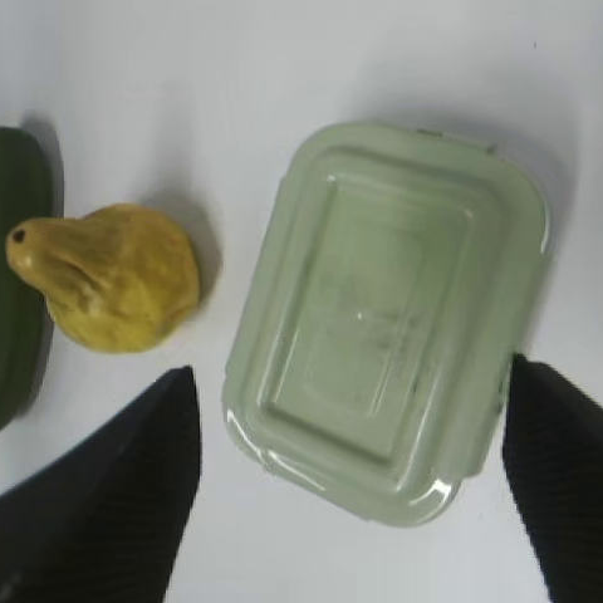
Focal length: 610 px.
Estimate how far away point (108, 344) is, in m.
0.28
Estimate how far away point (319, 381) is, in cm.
22.5
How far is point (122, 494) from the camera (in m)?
0.08
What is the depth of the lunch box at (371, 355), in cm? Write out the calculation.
True size ~ 13.7 cm
Edge pixels: (326, 498), (443, 135)
Size in pixels = sqrt((443 - 326)**2 + (498 - 135)**2) = 381 px
Depth = focal length * true size / size in pixels = 610 * 13.7 / 381 = 21.9 cm
